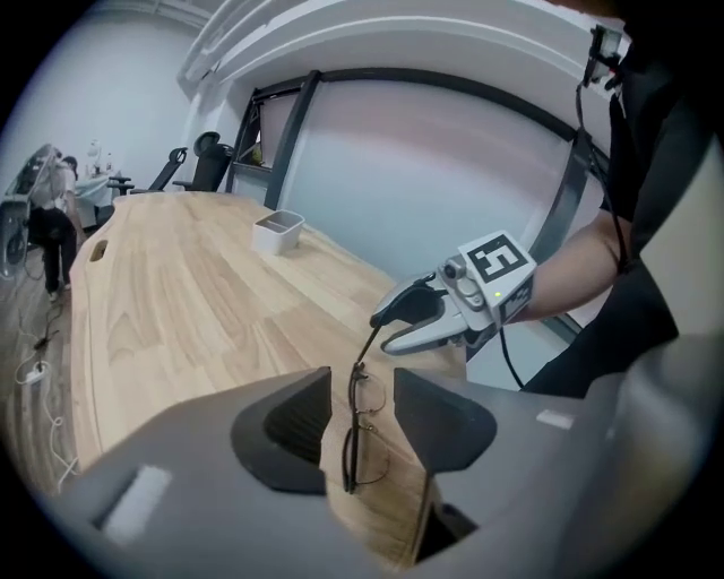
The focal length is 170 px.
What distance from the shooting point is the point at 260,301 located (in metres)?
0.26

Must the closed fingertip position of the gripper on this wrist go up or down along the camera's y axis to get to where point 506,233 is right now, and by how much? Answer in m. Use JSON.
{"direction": "up", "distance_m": 0.115}

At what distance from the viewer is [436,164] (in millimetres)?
724

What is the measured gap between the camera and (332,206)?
3.522 ft

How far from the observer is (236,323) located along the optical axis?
0.20m

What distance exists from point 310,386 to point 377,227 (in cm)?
97.4

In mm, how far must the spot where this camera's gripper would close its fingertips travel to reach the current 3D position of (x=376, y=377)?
133

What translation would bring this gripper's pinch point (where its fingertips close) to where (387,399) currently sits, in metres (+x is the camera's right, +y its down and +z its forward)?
(0.027, 0.094, 0.085)

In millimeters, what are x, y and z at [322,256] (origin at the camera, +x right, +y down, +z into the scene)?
(-115, -93, 514)

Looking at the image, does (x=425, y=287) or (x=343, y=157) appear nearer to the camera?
(x=425, y=287)

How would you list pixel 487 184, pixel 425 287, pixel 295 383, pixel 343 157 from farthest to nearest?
1. pixel 343 157
2. pixel 487 184
3. pixel 425 287
4. pixel 295 383

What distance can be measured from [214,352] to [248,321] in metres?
0.07

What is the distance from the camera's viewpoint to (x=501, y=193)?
61.6cm

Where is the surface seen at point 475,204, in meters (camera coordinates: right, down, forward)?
(0.564, -0.401, 0.691)

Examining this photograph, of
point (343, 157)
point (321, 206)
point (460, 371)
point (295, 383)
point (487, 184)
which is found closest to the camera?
point (295, 383)

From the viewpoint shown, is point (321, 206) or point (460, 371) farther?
point (321, 206)

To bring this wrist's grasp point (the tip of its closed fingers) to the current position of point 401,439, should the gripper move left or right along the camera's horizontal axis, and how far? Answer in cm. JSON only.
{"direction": "right", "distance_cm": 3.9}

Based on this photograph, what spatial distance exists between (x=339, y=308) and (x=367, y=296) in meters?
0.09

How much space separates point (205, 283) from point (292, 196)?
48.96 inches

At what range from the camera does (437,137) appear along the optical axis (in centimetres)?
67.4

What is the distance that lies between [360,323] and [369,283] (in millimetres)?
181

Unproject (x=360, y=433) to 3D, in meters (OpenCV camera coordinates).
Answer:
(0.000, 0.158, 0.148)

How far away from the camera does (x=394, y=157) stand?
809 mm

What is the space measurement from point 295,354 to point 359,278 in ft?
0.98

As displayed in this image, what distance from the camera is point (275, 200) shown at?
124.0 cm

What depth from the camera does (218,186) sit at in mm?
1000

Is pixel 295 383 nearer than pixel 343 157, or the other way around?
pixel 295 383
